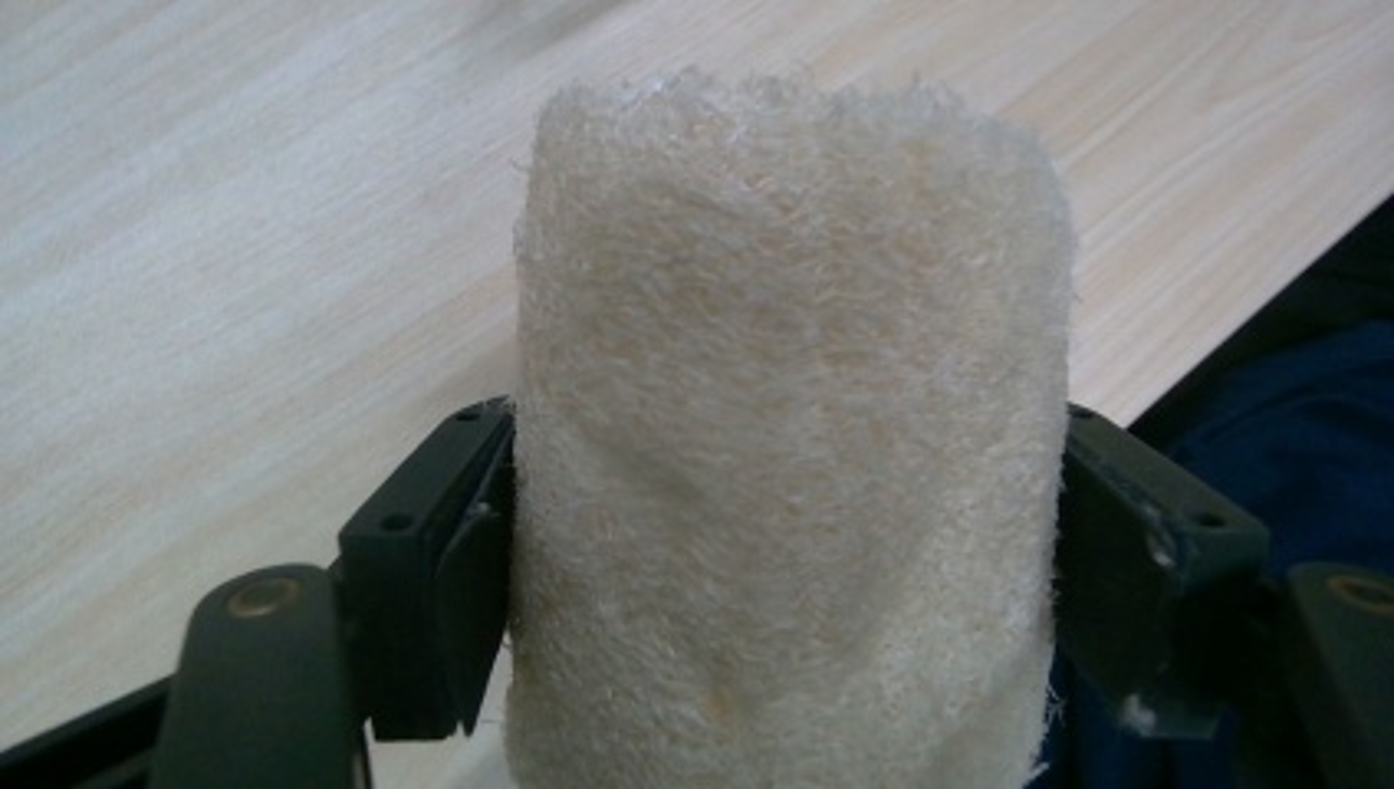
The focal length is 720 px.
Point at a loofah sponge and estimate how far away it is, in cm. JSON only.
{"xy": [797, 244], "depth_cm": 6.5}
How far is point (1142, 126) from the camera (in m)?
0.212
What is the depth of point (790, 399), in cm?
6.7
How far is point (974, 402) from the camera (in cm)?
7.1
